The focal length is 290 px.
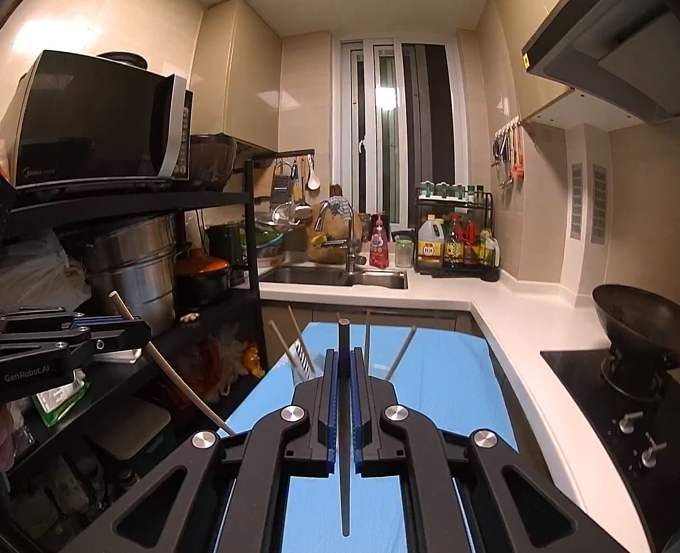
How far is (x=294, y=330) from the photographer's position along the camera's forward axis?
43.96 inches

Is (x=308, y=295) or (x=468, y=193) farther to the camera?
(x=468, y=193)

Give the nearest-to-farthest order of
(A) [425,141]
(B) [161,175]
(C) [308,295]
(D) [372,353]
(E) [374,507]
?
(E) [374,507] → (B) [161,175] → (D) [372,353] → (C) [308,295] → (A) [425,141]

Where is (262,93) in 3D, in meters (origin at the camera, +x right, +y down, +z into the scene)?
(-0.404, -0.968, 1.248)

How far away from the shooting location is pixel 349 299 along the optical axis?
40.65 inches

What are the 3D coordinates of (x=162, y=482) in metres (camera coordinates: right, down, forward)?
(-0.044, 0.050, 0.046)

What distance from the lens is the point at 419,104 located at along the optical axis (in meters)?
1.396

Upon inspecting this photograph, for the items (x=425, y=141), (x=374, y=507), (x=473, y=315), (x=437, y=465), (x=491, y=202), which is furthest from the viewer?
(x=425, y=141)

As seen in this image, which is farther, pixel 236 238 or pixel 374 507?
pixel 236 238

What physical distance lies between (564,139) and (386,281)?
3.493 feet

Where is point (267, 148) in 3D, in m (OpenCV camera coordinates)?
(-0.390, -0.691, 1.401)

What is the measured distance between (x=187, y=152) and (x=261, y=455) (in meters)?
0.785

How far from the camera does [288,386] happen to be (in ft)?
1.886

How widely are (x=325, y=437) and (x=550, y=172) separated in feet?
4.040

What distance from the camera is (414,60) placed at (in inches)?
52.02

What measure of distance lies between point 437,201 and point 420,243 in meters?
0.226

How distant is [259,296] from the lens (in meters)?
1.080

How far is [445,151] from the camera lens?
1.429m

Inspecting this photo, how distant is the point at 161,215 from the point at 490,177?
147.1 cm

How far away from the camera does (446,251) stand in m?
1.306

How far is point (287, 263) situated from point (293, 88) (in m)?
1.062

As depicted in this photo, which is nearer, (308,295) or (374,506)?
(374,506)

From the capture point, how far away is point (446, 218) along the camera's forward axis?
52.96 inches
